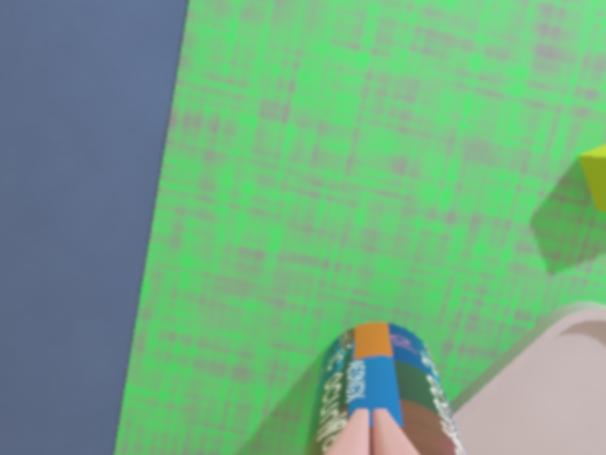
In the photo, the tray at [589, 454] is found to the right of the gripper.
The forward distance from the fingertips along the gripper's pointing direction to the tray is 4.6 inches.
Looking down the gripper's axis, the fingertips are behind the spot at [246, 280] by 4.7 inches.
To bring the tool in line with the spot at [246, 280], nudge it left.
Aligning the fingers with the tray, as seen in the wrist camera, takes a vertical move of 3.3 inches down.
